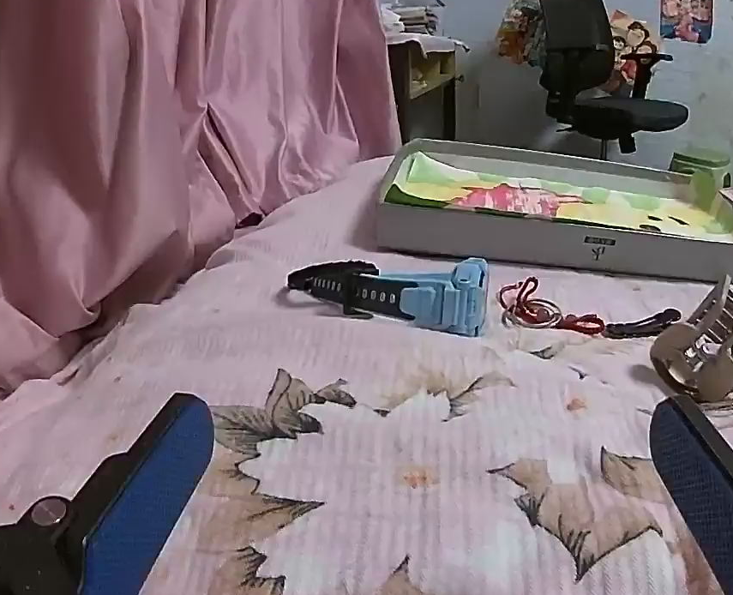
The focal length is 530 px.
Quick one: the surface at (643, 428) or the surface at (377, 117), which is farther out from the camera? the surface at (377, 117)
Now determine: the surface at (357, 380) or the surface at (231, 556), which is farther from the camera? the surface at (357, 380)
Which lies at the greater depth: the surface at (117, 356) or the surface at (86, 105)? the surface at (86, 105)
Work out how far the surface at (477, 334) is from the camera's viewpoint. approx. 0.26 m
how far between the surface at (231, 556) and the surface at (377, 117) approx. 1.09 m
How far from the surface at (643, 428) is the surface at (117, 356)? approx. 0.27 m
